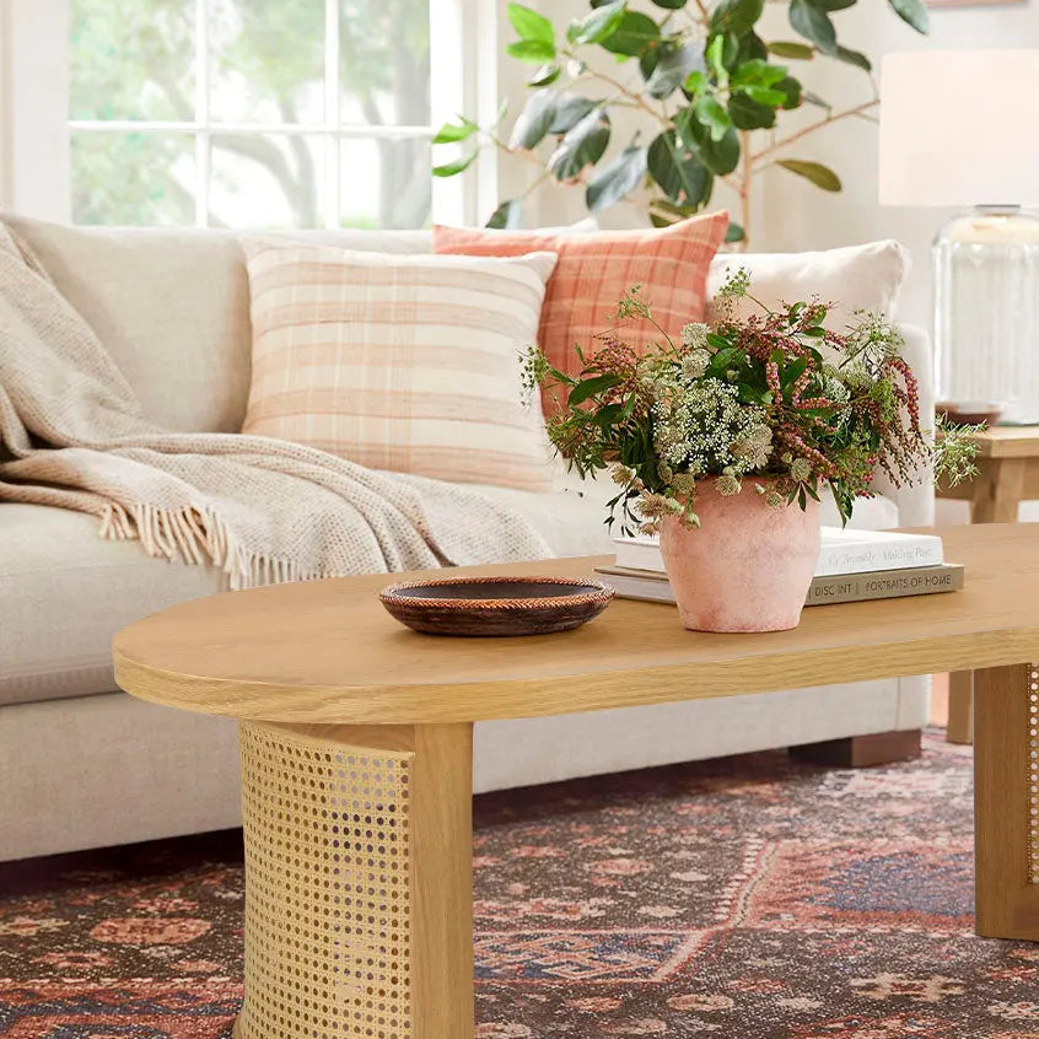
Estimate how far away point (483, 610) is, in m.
3.715
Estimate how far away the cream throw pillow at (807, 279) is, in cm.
671.1
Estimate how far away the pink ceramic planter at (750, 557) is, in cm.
374.0
